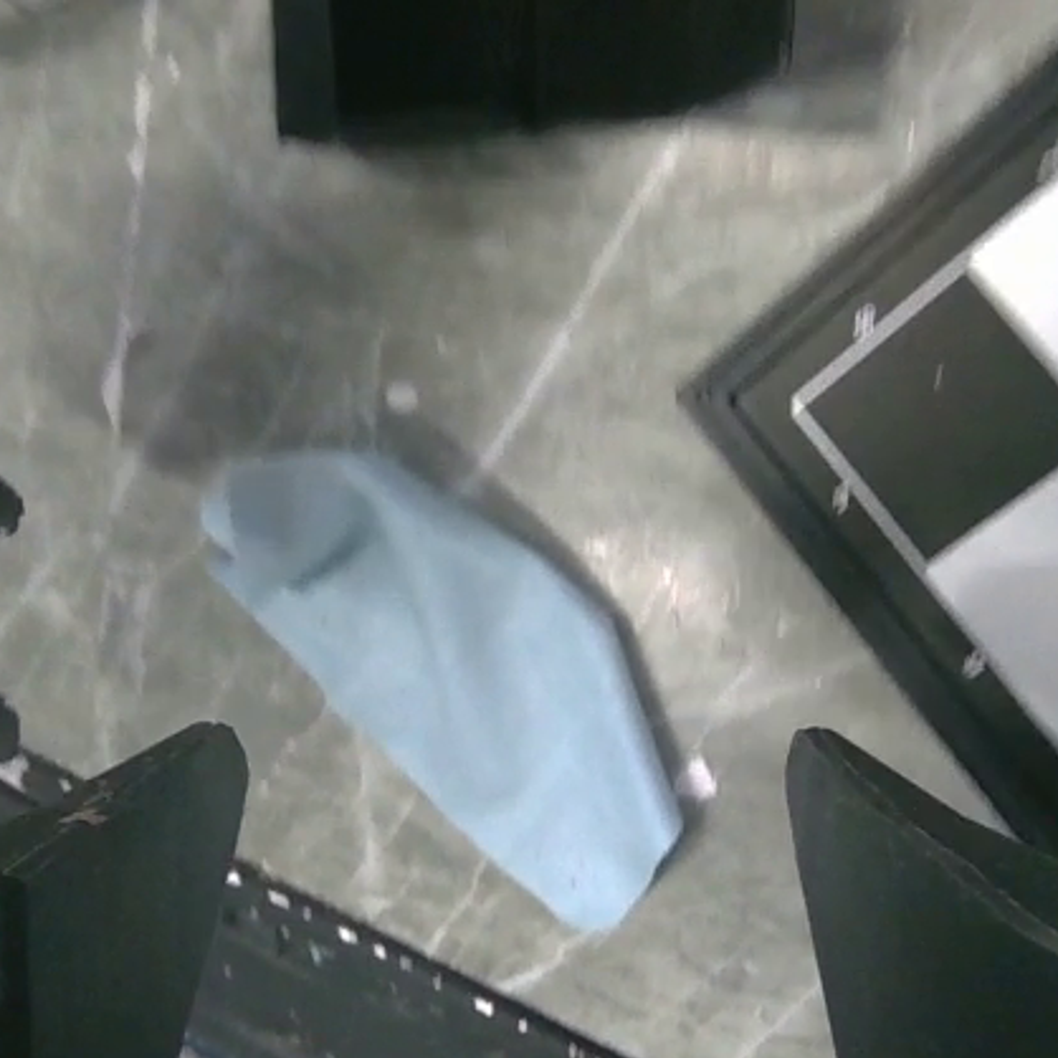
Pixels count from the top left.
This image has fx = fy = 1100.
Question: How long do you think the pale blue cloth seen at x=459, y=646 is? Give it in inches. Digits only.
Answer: 5.2

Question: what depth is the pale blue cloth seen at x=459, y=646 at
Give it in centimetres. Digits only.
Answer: 25.2

